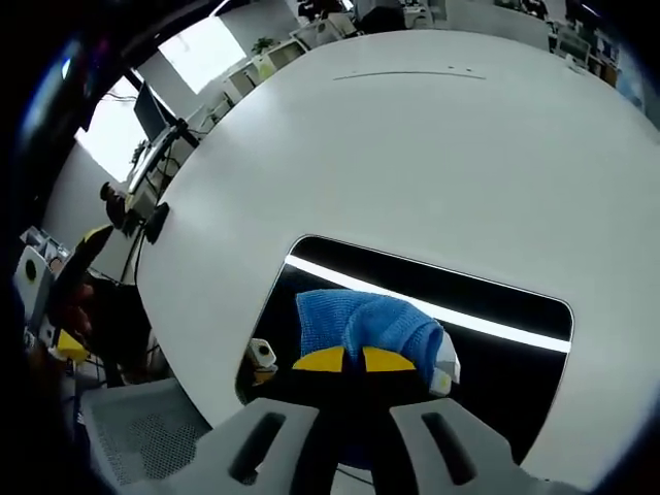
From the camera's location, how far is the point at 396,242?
0.521 feet

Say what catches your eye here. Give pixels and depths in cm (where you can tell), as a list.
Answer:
- blue cloth (362, 320): 11.4 cm
- mirror (485, 339)
- table (414, 155): 19.0 cm

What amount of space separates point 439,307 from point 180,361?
29.1 cm

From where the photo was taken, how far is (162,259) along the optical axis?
0.312 m

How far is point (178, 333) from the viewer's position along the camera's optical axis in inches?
8.30

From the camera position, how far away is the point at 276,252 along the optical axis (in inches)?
7.86

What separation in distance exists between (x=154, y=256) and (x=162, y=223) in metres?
0.096

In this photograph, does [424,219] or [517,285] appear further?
[424,219]

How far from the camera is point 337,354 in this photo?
0.322 ft

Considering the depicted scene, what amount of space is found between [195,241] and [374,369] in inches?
12.09

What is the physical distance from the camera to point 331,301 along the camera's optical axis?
0.124 metres

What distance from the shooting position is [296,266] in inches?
7.08

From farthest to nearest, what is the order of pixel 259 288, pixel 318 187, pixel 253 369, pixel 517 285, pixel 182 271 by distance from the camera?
pixel 182 271 → pixel 318 187 → pixel 259 288 → pixel 253 369 → pixel 517 285

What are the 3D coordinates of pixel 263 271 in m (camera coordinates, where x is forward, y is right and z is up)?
(0.196, -0.072, -0.020)

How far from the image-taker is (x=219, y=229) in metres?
0.257

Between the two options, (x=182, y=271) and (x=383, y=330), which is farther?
(x=182, y=271)

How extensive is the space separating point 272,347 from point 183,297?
0.177m

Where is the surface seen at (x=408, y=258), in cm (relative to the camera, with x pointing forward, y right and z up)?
(15.0, 4.9, -0.5)
